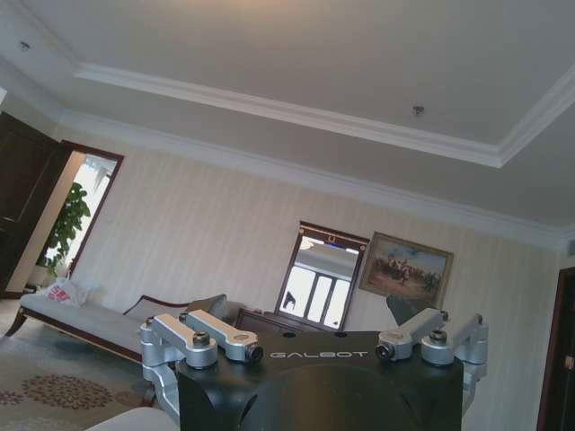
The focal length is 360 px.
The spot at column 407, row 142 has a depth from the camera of 2.85 metres.
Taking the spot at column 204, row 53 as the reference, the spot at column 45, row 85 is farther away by 1.24 metres.
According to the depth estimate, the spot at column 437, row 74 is 2.17 metres from the camera.
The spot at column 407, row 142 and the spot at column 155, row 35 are 2.11 metres apart.
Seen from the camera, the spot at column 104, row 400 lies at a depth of 2.53 metres.
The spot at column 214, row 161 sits 4.14 metres from the camera.
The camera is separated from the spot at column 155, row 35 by 2.65 metres.
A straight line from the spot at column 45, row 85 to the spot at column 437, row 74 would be 4.07 metres long.
